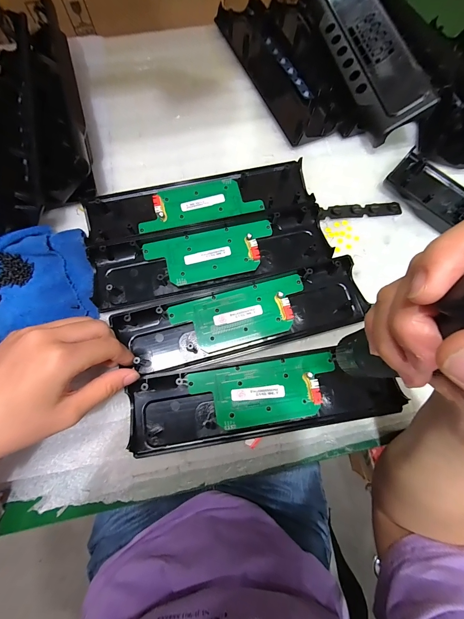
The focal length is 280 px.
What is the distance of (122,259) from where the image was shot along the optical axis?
0.961 feet

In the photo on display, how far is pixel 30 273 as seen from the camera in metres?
0.287

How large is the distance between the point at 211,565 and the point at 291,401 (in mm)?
210

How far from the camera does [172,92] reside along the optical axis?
0.367 metres

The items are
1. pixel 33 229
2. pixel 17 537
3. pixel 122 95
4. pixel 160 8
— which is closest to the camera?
pixel 33 229

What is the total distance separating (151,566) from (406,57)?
24.69 inches

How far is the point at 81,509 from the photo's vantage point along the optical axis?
24.2 centimetres

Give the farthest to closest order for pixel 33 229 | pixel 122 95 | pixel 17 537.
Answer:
pixel 17 537
pixel 122 95
pixel 33 229

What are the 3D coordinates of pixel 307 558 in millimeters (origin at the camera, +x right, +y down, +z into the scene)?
(91, 299, 332)

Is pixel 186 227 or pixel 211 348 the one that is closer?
pixel 211 348

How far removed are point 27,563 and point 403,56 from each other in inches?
57.73

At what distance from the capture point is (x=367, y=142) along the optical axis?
0.342 m

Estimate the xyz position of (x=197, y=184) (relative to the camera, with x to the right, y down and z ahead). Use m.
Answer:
(-0.039, -0.143, 0.316)

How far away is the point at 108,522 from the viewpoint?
38.4 cm

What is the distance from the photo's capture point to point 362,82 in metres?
0.325

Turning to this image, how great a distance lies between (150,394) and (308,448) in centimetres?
15.6

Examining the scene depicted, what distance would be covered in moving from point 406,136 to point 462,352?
0.384 m

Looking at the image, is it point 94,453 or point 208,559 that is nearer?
point 94,453

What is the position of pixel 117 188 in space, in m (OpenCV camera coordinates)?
(-0.133, -0.141, 0.322)

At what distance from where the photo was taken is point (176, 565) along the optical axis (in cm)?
29.7

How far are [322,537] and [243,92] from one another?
632 millimetres

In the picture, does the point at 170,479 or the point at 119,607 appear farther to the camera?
the point at 119,607

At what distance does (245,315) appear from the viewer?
0.274m
